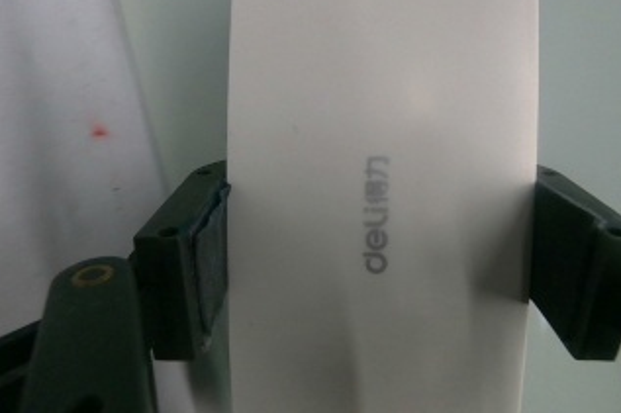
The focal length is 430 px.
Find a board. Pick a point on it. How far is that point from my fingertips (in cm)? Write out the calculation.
Where the fingertips would meet: at (369, 210), depth ≈ 11.2 cm
Board: at (384, 112), depth ≈ 8.4 cm
Forward = object depth - fingertip depth = 8.4 - 11.2 = -2.8 cm
Right of the fingertips ≈ 0.1 cm
Down from the fingertips ≈ -2.1 cm
Straight-line distance = √(forward² + right² + down²) = √((-2.8)² + 0.1² + (-2.1)²) = 3.5 cm
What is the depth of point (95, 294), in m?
0.059
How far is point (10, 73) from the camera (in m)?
0.087
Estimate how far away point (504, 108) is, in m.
0.084
